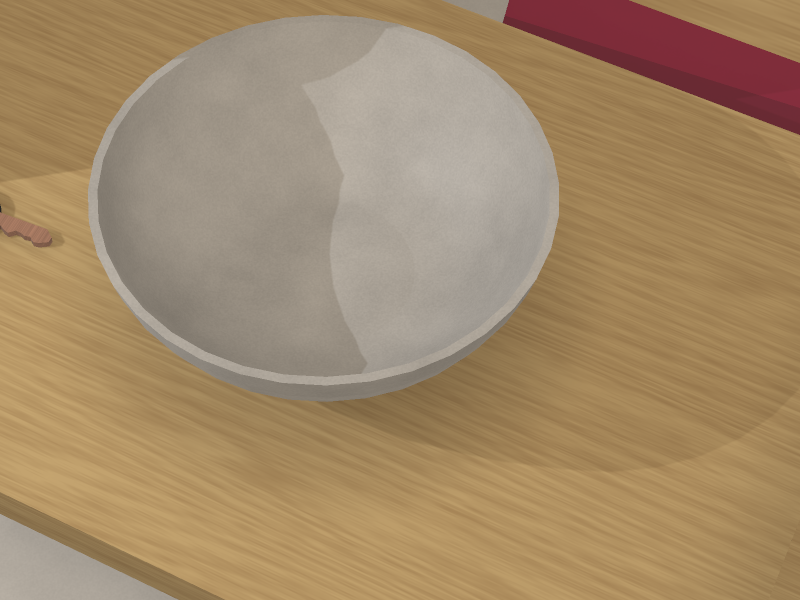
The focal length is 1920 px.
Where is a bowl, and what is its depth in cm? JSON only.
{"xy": [323, 206], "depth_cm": 66.0}
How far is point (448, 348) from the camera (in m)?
0.573
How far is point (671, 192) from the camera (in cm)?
67.1
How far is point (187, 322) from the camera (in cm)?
61.8
